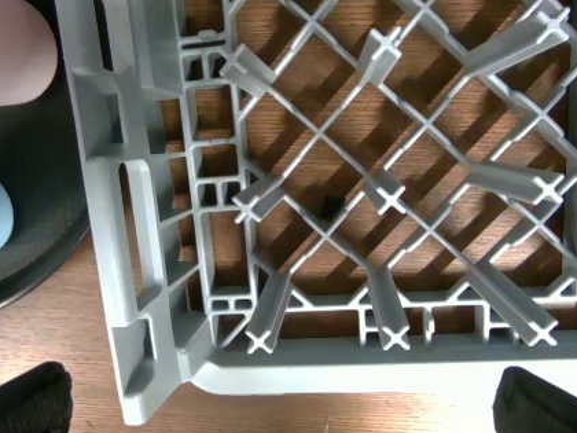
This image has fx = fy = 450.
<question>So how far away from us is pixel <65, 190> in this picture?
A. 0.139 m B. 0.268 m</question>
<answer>B.</answer>
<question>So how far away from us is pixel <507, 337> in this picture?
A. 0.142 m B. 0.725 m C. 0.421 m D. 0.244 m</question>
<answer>D.</answer>
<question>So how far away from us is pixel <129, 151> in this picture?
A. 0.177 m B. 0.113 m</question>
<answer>A.</answer>
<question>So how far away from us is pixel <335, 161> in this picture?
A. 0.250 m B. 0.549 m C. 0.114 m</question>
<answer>A.</answer>
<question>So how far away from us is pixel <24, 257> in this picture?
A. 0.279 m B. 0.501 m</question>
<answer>A.</answer>
